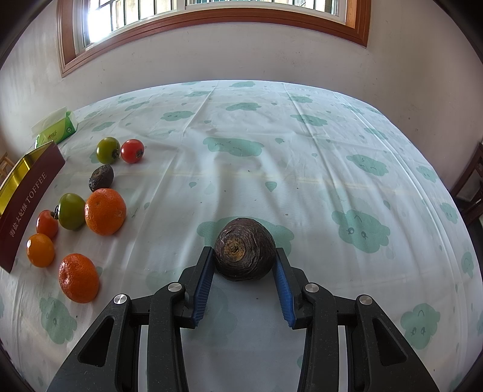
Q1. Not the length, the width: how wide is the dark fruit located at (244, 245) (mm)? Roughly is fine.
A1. 38 mm

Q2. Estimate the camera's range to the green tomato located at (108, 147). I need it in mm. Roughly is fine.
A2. 183 mm

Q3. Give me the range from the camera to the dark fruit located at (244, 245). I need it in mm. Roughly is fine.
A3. 107 mm

